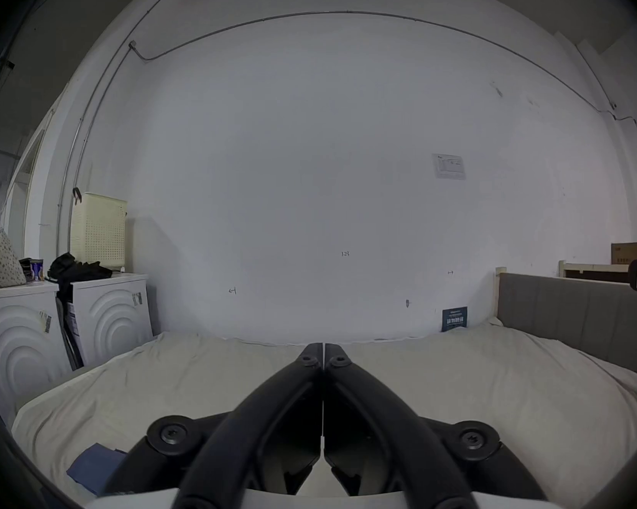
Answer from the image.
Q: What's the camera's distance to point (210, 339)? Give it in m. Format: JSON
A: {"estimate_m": 0.992}
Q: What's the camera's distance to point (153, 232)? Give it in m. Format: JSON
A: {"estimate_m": 0.965}
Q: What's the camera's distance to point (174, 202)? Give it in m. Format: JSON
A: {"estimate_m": 0.973}
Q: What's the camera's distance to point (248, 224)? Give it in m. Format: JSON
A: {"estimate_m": 0.975}
